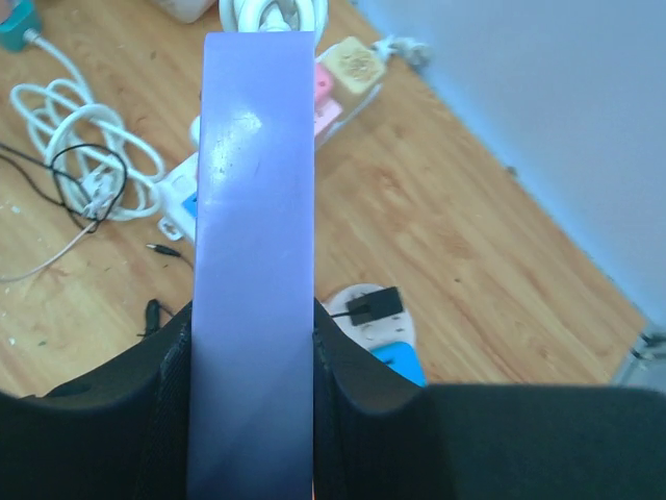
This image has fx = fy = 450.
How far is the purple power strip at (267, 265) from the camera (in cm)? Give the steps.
Physical size: about 2.9 cm
Edge pixels: (195, 265), (313, 266)
Apparent size = sqrt((313 - 195)^2 + (266 - 265)^2) = 118 px
Distance = focal length * physical size / apparent size = 450 * 2.9 / 118 = 11.1 cm
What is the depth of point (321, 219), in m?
0.506
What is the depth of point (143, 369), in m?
0.085
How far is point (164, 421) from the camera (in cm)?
8.3
